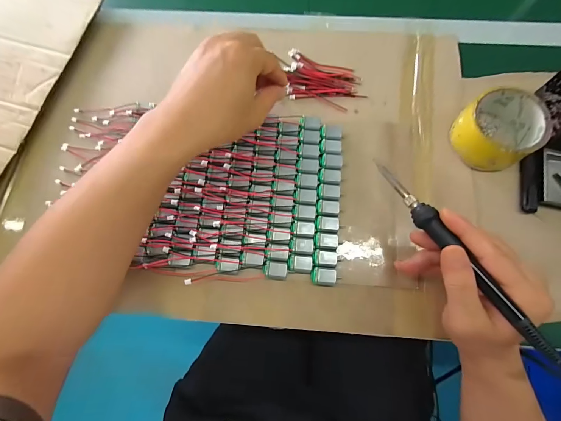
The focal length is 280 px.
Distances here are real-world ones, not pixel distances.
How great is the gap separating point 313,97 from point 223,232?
8.55 inches

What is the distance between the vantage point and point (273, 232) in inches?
12.85

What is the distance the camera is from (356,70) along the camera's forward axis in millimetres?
402

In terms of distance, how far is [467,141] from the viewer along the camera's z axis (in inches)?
13.18

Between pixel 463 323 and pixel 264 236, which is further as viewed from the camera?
pixel 264 236

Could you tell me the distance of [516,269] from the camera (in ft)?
0.758

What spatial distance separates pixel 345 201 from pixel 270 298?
0.146 m

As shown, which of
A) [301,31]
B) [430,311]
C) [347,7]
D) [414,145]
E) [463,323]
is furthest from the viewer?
[347,7]

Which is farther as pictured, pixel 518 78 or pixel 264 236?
pixel 518 78

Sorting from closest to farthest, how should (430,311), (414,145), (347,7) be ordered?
(430,311), (414,145), (347,7)

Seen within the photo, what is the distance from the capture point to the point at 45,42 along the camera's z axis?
0.404 m

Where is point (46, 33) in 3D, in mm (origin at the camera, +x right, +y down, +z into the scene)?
(-331, -250, 404)

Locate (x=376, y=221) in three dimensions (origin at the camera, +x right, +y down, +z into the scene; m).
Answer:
(0.115, 0.013, 0.342)

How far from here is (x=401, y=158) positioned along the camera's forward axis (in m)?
0.358

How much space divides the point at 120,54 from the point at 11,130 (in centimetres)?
17.2

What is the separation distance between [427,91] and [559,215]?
0.215 meters

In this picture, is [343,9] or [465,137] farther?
[343,9]

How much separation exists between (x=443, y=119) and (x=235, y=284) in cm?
33.6

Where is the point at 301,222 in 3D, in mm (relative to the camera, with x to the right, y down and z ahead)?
(25, 13, 328)

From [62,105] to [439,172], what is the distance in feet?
1.640

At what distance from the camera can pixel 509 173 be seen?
13.86 inches

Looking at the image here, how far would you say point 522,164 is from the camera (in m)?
0.352

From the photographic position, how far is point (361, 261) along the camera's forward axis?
12.94 inches
